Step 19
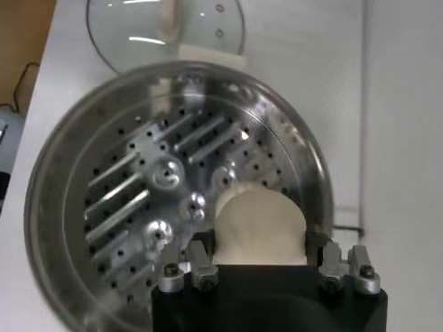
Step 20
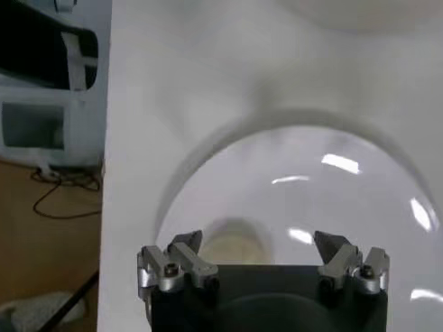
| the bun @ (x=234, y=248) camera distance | 33 cm. |
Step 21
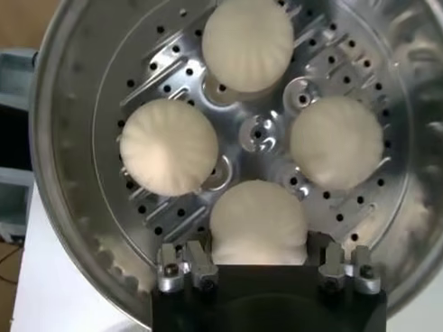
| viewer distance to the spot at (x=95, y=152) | 26 cm. |
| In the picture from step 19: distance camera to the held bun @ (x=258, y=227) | 21 cm. |
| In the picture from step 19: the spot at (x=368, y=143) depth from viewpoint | 56 cm. |
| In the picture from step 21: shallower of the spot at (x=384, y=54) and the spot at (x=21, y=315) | The spot at (x=384, y=54). |
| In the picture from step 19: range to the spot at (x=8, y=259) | 46 cm. |
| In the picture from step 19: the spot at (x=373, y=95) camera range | 57 cm. |
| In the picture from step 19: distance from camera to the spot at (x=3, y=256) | 46 cm. |
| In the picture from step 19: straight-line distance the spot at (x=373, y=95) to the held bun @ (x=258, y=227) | 49 cm. |
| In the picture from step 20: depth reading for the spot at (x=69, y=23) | 86 cm. |
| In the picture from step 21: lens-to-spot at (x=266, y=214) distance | 22 cm. |
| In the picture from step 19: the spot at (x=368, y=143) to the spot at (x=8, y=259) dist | 64 cm. |
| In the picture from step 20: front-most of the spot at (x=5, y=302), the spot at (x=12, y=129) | The spot at (x=12, y=129). |
